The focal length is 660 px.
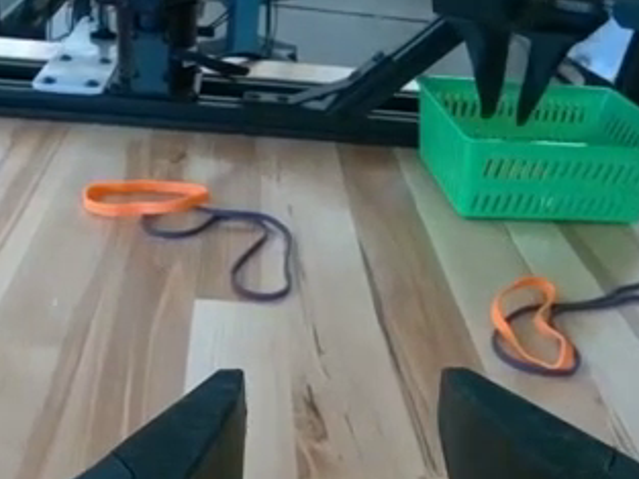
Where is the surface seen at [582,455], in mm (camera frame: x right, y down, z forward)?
(29, 24, 74)

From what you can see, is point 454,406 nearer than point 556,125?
Yes

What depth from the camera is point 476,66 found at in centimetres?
40.2

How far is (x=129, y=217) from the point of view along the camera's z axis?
0.371 metres

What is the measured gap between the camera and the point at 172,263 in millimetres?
337

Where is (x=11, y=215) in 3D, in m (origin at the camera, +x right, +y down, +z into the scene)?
(-0.170, -0.013, 0.358)

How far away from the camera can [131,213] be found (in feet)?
1.221

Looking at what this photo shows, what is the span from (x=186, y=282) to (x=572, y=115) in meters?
0.324

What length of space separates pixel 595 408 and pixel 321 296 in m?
0.133

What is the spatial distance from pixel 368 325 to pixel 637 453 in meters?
0.124

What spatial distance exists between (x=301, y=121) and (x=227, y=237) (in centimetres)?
15.7

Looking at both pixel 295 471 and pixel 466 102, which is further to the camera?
pixel 466 102

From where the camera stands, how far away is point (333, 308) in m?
0.321

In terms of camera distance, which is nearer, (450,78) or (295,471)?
(295,471)

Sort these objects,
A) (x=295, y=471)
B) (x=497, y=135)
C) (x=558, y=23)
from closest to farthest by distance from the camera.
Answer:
(x=295, y=471), (x=558, y=23), (x=497, y=135)

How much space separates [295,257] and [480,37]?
0.165 metres

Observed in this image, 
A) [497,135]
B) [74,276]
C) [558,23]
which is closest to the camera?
[74,276]

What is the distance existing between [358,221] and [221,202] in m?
0.083

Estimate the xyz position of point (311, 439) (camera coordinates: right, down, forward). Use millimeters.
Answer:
(-3, 76, 248)

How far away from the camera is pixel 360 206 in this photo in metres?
0.415

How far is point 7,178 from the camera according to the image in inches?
15.40

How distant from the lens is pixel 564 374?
11.76 inches

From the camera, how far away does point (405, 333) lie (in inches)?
12.29
